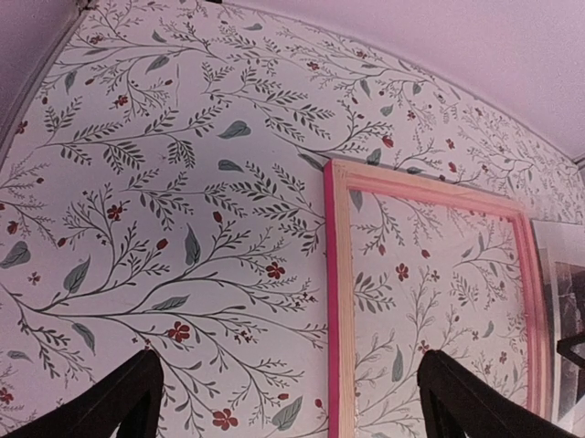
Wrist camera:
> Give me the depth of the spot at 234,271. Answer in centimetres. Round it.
24 cm
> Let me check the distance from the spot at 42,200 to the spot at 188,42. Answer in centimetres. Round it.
23 cm
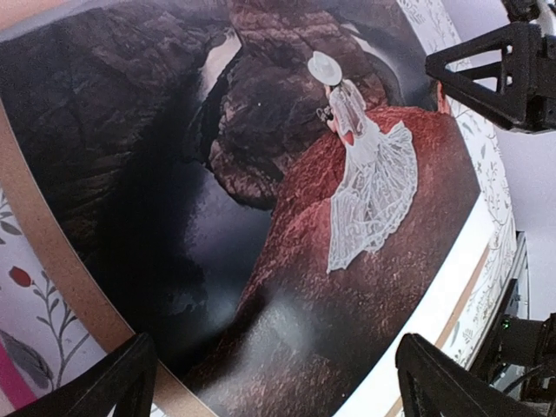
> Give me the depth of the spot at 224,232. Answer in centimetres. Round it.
12 cm
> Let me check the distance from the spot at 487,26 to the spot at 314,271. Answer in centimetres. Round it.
43 cm
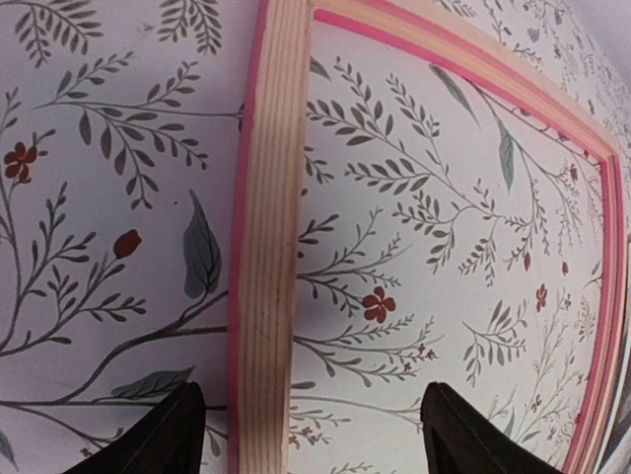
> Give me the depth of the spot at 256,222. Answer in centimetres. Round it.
10 cm
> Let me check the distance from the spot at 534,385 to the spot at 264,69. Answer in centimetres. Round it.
24 cm
